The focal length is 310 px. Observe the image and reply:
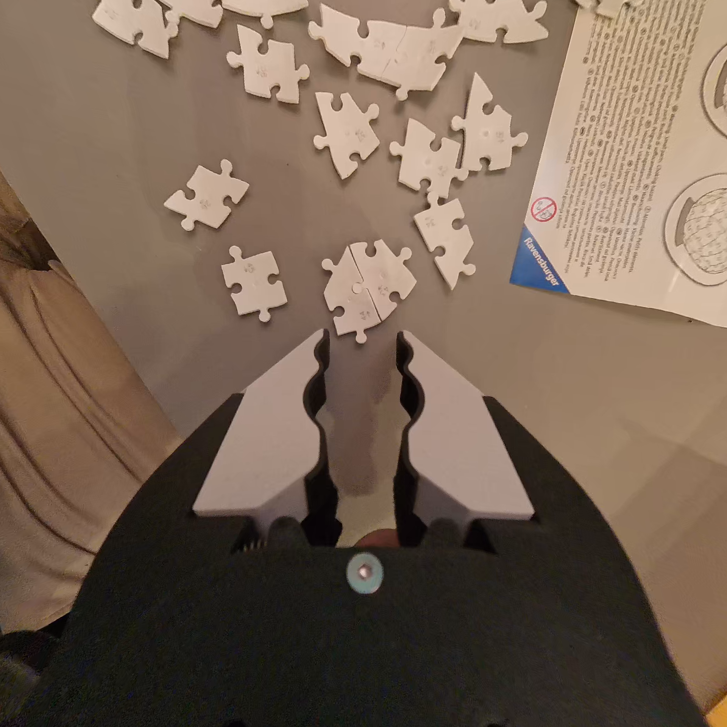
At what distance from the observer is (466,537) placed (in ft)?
0.21

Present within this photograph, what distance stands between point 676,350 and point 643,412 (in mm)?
35

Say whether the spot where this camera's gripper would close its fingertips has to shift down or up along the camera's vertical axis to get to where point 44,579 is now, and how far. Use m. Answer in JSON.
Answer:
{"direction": "down", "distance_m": 0.162}

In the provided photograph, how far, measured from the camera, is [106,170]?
0.15 meters

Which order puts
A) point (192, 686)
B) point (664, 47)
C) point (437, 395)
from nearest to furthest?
point (192, 686), point (437, 395), point (664, 47)

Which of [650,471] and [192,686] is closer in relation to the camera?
[192,686]

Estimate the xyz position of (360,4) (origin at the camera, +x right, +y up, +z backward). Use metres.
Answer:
(-0.002, 0.170, -0.145)

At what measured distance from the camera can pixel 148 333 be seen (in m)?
0.16

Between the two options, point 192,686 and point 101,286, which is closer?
point 192,686

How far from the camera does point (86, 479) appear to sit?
205 millimetres

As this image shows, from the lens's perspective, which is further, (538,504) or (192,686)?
(538,504)

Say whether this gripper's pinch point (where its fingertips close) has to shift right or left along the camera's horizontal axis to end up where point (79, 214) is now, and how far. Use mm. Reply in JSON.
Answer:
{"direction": "left", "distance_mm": 147}

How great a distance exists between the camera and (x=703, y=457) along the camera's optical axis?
15.9cm

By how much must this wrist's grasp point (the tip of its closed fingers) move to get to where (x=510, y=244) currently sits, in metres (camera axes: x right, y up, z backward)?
(0.073, 0.045, -0.001)

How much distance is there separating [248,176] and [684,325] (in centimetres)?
23.2

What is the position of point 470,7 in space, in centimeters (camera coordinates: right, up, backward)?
(5.0, 16.6, -14.2)

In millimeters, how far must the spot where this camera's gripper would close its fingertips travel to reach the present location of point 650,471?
166

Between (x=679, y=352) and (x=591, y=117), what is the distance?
12.4 cm

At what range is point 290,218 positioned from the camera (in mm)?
155

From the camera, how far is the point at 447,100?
0.15 metres

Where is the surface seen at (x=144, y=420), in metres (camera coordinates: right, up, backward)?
(-0.153, -0.040, -0.213)

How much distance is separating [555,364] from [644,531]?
103 millimetres

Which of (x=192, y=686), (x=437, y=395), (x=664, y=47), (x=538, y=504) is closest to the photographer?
(x=192, y=686)

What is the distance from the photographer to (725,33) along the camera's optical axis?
141 millimetres

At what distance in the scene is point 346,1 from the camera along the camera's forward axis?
5.69 inches

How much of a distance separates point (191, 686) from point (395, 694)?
0.03m

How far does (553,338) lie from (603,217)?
2.49 inches
